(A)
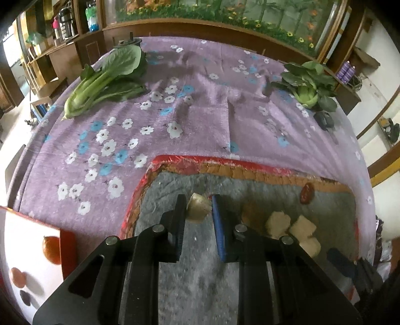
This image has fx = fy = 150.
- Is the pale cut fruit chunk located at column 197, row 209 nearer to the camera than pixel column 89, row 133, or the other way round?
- The pale cut fruit chunk located at column 197, row 209.
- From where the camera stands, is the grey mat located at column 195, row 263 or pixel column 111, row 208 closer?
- The grey mat located at column 195, row 263.
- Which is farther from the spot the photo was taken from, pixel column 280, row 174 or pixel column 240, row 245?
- Pixel column 280, row 174.
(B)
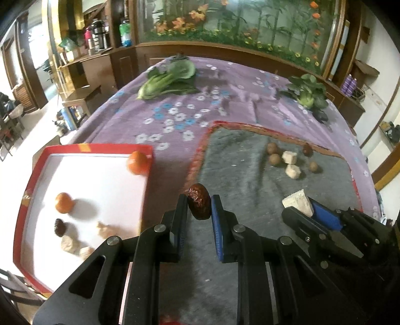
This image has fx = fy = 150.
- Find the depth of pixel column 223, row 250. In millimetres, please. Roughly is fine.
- 67mm.
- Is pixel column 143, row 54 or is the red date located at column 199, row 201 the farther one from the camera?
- Pixel column 143, row 54.
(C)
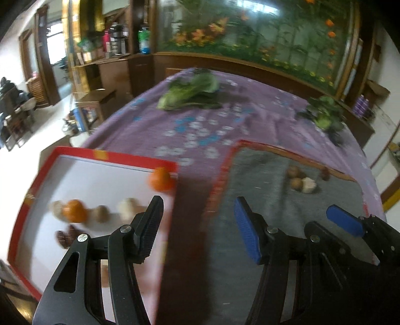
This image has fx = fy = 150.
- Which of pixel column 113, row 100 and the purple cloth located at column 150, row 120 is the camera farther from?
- Pixel column 113, row 100.
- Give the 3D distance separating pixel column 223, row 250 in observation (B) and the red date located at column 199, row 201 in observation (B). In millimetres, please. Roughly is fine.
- 53mm.
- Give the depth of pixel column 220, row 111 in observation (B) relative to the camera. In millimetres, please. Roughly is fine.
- 339mm.
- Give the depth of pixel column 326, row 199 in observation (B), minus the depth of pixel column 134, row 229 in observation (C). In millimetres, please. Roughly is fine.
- 138mm.
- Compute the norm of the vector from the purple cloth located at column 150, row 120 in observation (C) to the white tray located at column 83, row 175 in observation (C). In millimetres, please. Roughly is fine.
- 198mm.
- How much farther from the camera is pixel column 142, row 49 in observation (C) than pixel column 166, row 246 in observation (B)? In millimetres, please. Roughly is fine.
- 1008mm.
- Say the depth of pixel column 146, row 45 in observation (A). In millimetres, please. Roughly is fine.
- 364mm.
